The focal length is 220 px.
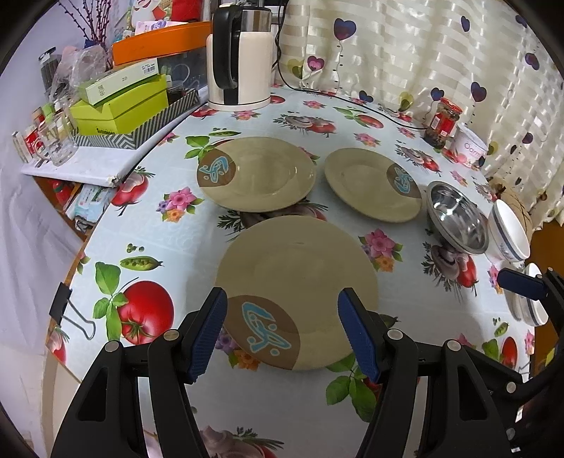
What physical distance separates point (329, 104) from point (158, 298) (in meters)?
0.54

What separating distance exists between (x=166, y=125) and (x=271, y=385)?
0.47m

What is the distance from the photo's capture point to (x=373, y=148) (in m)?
0.35

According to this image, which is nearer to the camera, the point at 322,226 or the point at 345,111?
the point at 322,226

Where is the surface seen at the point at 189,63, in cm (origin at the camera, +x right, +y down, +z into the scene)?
(-24.0, -45.5, 39.6)

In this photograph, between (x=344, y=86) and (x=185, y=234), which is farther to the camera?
(x=344, y=86)

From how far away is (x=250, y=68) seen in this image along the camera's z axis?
322 millimetres

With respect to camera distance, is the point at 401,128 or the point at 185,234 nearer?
the point at 185,234

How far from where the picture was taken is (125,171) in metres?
0.29

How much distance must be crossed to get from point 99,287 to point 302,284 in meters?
0.22

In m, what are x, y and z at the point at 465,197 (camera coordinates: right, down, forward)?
(0.296, -0.063, 0.249)

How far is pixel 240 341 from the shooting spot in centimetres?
15.5

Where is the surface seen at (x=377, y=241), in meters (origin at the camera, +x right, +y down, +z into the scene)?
(0.112, 0.006, 0.234)

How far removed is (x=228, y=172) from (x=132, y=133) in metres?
0.21

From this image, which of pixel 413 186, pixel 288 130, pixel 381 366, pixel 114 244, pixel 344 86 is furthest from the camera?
pixel 344 86

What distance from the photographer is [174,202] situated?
243 millimetres

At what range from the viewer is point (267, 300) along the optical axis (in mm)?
185

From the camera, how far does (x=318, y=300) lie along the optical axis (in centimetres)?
18.8

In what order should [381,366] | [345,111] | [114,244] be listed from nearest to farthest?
[381,366]
[114,244]
[345,111]

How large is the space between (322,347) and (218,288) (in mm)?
105

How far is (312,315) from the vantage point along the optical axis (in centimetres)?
18.0

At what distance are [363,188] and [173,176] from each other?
0.26m

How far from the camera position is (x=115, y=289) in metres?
0.17
